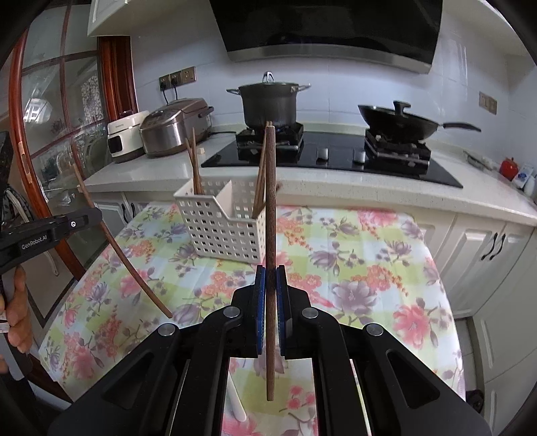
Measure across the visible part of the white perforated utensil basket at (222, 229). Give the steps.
Physical span ≈ 15.6 cm
Opposite edges: (219, 177), (219, 258)
Span in the image = 258 − 177 = 81 px
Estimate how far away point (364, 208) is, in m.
0.477
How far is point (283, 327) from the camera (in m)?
0.074
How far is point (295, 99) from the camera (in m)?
0.611
